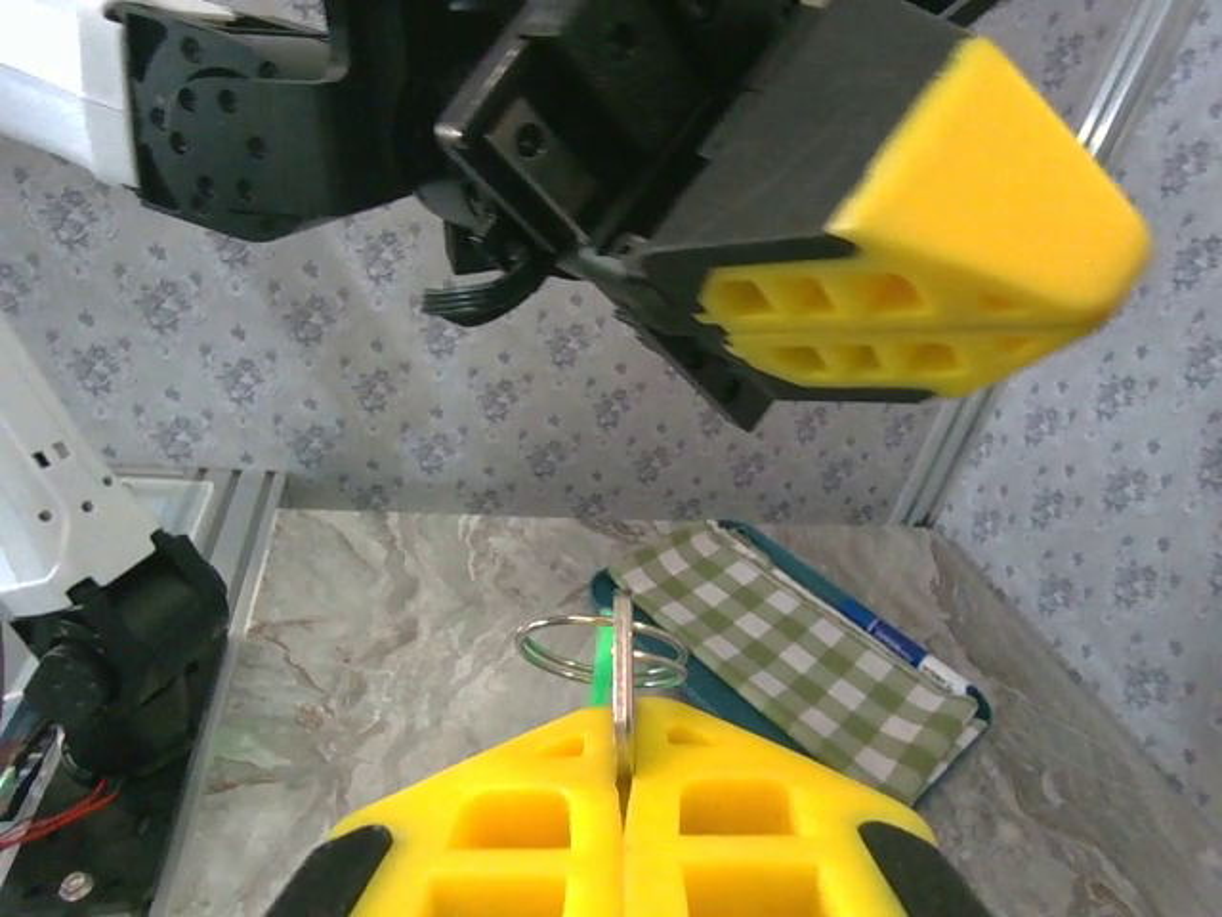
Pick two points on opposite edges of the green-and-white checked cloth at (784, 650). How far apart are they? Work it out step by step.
True size ≈ 30.3 cm
Edge pixels: (640, 550), (947, 765)
Apparent size = √((947 − 640)² + (765 − 550)²) = 375 px
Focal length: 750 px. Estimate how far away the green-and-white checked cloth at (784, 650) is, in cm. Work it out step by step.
Distance = focal length × true size / apparent size = 750 × 30.3 / 375 = 60.6 cm
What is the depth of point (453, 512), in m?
0.795
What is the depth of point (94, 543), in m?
0.363
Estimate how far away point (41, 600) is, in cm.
34.9
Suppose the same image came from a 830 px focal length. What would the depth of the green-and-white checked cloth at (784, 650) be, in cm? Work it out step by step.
Distance = focal length × true size / apparent size = 830 × 30.3 / 375 = 67.1 cm
